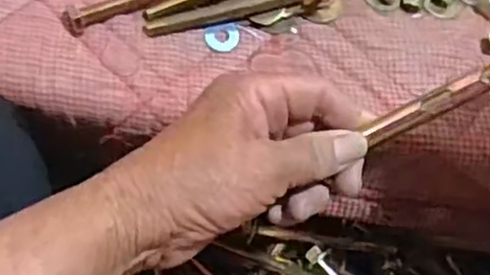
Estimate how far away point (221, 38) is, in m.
0.385
